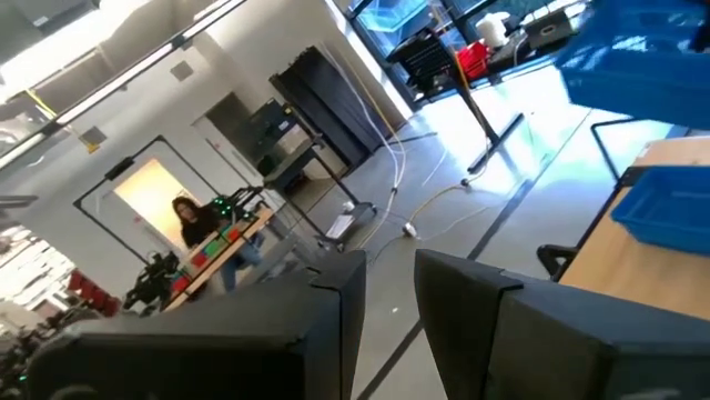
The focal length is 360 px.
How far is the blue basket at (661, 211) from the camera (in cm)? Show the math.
True span ≈ 12.2 cm
Edge pixels: (660, 167), (660, 246)
Span in pixels = 246 − 167 = 79 px
Depth = focal length × true span ÷ span in pixels = 360 × 12.2 ÷ 79 = 55.6 cm
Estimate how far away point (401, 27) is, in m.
3.76
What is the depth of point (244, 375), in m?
0.04
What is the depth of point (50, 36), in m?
2.11
